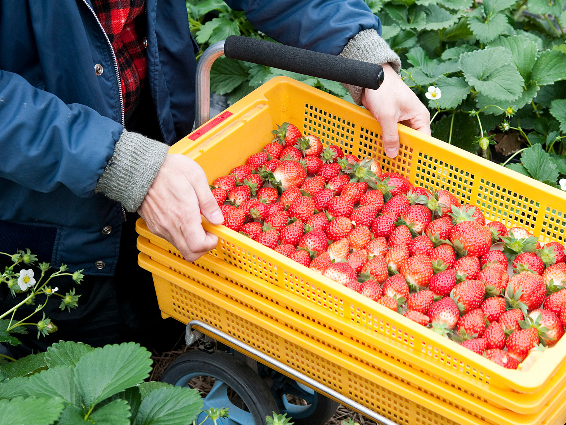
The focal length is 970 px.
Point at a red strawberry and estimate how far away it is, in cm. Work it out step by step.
Location: (471, 239)
Edge pixels: (450, 236), (492, 242)
Span in pixels = √((492 − 450)² + (242 − 236)²) = 42 px
Physical span ≈ 4.9 cm
Depth = focal length × physical span ÷ span in pixels = 970 × 4.9 ÷ 42 = 113.2 cm
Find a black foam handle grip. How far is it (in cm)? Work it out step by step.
Location: (305, 61)
Edge pixels: (225, 44), (382, 78)
Span in pixels = √((382 − 225)² + (78 − 44)²) = 161 px
Physical span ≈ 18.4 cm
Depth = focal length × physical span ÷ span in pixels = 970 × 18.4 ÷ 161 = 110.9 cm
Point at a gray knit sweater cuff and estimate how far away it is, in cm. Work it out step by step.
Location: (132, 169)
Edge pixels: (116, 200), (148, 138)
Span in pixels = √((148 − 116)² + (200 − 138)²) = 70 px
Physical span ≈ 7.3 cm
Depth = focal length × physical span ÷ span in pixels = 970 × 7.3 ÷ 70 = 101.2 cm
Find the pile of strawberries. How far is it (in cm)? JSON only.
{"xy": [409, 246], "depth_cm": 113.4}
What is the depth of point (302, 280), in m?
1.00
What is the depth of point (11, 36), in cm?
103.3
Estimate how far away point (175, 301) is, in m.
1.12
